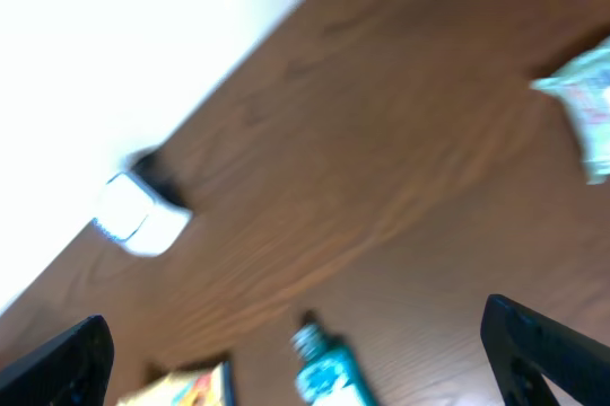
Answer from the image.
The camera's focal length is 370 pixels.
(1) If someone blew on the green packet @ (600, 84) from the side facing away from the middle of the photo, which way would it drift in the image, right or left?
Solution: left
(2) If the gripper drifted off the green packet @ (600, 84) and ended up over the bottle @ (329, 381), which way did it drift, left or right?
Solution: left
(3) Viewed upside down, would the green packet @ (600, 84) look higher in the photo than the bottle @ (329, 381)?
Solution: no
